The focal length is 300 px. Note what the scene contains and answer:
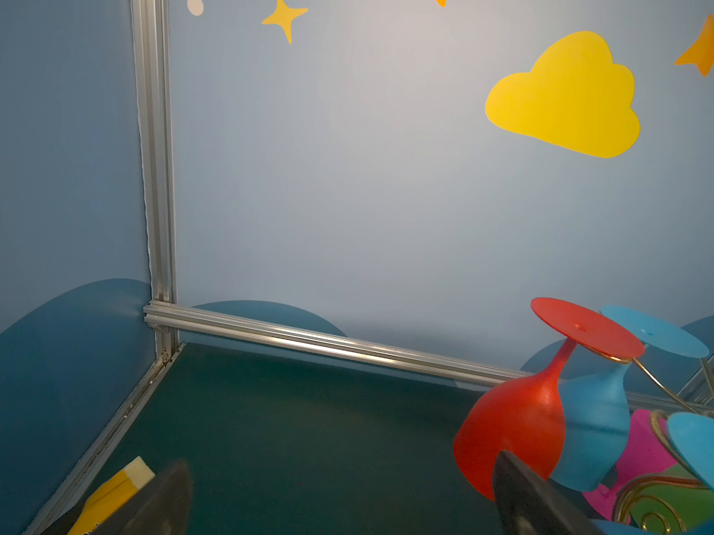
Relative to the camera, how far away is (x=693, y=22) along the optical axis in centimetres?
47.0

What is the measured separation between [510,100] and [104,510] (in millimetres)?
705

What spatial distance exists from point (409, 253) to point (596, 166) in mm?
320

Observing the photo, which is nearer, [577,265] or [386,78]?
[386,78]

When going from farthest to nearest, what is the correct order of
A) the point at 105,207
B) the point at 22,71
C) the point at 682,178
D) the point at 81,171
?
the point at 682,178, the point at 105,207, the point at 81,171, the point at 22,71

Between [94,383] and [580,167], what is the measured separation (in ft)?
2.638

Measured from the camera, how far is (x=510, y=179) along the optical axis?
0.527 m

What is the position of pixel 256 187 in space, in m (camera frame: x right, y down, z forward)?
(-0.165, -0.117, 0.493)

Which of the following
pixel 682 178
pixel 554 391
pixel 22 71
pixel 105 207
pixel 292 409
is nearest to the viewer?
pixel 554 391

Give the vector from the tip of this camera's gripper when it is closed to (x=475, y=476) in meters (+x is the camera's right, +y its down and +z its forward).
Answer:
(0.109, 0.110, 0.165)

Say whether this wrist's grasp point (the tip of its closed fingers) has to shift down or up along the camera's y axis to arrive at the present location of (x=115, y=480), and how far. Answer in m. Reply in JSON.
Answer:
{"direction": "down", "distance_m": 0.166}

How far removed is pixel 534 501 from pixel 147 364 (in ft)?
2.051

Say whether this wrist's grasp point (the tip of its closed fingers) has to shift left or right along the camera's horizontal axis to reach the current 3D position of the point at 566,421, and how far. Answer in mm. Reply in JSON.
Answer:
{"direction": "right", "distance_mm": 211}

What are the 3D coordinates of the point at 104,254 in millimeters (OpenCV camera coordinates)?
(-356, -17, 406)

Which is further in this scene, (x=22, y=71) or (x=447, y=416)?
(x=447, y=416)

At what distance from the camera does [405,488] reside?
1.414ft

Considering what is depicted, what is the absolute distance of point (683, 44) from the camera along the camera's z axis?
0.479 metres

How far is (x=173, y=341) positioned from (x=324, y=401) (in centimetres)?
30.5

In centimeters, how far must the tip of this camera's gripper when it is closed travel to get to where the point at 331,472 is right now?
40.0

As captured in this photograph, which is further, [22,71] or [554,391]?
[22,71]

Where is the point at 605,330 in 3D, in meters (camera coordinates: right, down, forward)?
(0.184, 0.045, 0.233)

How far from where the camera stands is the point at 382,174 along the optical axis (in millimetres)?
503

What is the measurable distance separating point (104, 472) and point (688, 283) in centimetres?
102.4

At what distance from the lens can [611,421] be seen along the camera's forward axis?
0.924 feet

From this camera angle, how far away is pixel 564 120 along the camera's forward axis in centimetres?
50.1

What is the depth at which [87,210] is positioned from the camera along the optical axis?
0.371 metres

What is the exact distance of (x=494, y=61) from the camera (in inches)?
18.32
